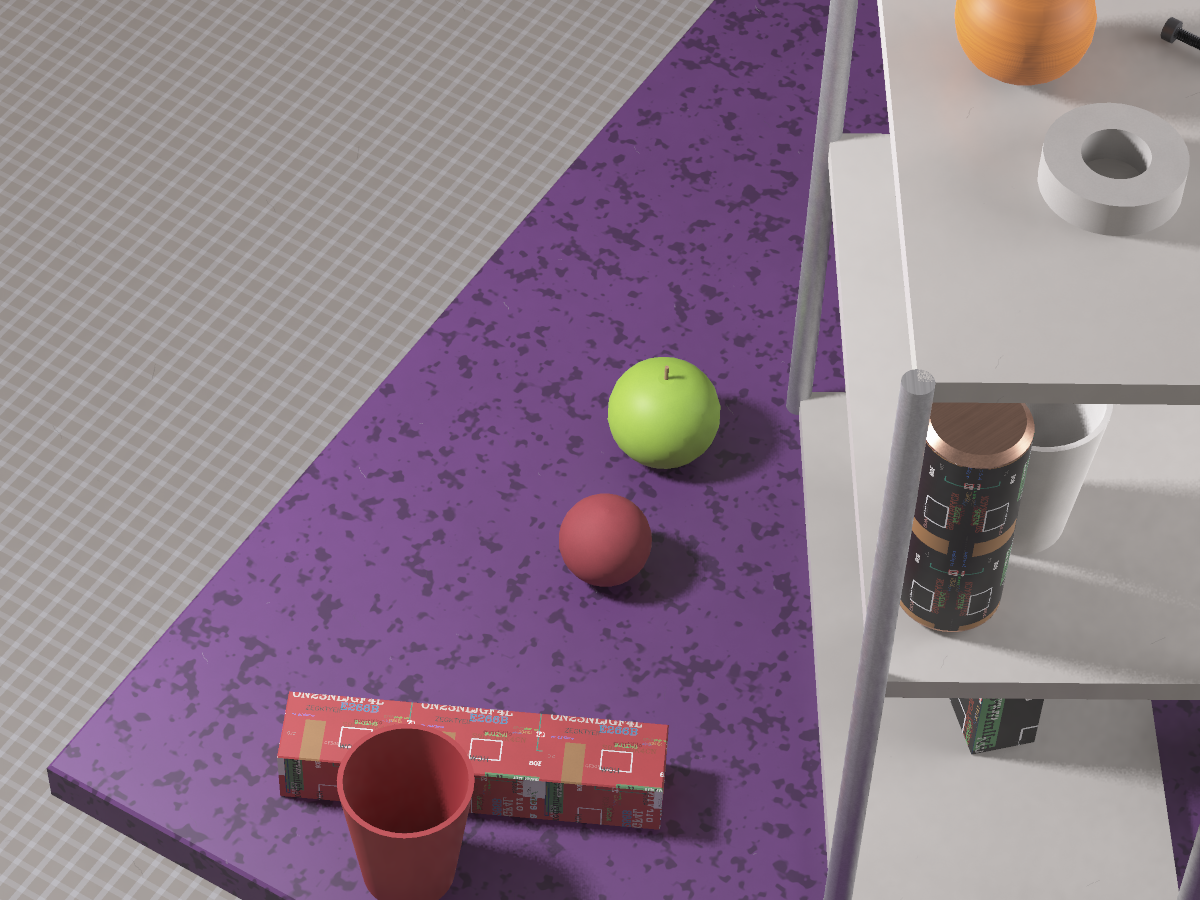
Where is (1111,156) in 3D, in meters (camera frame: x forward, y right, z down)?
(1.488, 0.234, -0.134)

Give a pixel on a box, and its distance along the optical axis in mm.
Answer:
[499, 754], 1769 mm

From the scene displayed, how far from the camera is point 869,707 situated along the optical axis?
5.155ft

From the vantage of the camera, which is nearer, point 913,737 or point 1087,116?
point 1087,116

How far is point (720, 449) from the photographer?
1963mm

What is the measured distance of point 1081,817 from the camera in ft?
5.85

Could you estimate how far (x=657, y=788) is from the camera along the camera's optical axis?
1758 millimetres

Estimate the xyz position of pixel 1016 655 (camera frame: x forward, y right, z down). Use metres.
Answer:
(1.580, 0.203, 0.100)

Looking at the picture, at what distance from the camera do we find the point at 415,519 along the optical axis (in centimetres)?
192.2

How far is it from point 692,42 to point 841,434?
36.5cm

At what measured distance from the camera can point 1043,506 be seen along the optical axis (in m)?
1.58

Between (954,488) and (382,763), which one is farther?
(382,763)

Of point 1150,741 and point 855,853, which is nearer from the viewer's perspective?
point 855,853

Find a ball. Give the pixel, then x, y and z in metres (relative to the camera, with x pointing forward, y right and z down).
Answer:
(605, 540), at (1.854, 0.003, 0.052)

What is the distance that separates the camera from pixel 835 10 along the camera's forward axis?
5.676 ft

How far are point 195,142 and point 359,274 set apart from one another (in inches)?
9.43

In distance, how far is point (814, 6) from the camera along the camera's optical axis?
2.22 meters

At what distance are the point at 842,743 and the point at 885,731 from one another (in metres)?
0.03

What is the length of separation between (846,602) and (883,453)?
23.1cm
